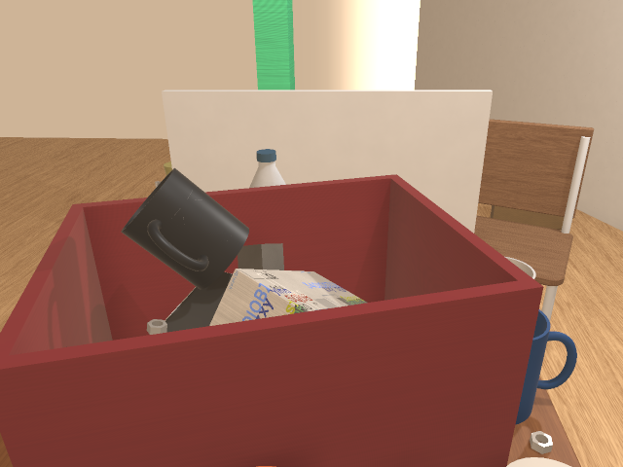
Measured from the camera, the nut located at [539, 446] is 508 millimetres away.
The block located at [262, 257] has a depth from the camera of 555 millimetres.
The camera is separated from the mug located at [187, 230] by 477 millimetres.
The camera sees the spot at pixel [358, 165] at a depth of 1031 millimetres.
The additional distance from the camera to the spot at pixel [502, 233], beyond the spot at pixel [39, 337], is 1476 millimetres.
